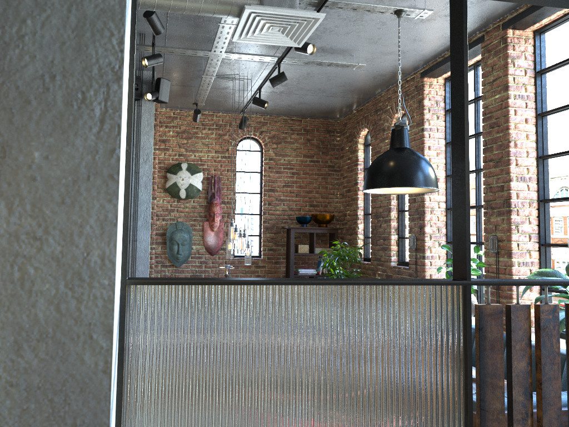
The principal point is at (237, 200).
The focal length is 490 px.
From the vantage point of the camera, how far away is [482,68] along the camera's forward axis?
417 centimetres

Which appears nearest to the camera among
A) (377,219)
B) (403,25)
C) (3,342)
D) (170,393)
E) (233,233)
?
(3,342)

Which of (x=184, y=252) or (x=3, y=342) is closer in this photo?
(x=3, y=342)

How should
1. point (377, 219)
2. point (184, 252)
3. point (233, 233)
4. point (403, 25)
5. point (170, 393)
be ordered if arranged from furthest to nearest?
point (184, 252) → point (377, 219) → point (233, 233) → point (403, 25) → point (170, 393)

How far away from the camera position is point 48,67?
31.5 inches

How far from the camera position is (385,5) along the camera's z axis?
11.6ft

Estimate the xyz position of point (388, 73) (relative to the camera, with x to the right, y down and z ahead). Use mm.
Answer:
(1637, -1389, 5351)

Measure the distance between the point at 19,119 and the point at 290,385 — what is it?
2.30ft

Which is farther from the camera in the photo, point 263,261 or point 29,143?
point 263,261

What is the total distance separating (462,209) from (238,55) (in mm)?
3758

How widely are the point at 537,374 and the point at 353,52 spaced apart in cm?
413

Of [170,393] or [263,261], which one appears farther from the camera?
[263,261]

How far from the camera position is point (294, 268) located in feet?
23.3

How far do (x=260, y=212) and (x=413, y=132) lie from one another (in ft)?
8.60

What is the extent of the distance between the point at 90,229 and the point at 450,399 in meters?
0.82

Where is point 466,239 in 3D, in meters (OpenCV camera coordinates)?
(0.49, 0.08, 1.05)

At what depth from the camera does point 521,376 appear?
1.07 m

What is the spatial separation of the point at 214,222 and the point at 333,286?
5.81m

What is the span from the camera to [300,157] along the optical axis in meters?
7.24

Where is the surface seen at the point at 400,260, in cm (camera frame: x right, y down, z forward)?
(188, 69, 566)

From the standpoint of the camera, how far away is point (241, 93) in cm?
617

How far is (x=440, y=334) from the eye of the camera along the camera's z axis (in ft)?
3.41

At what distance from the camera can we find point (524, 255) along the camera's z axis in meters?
3.78
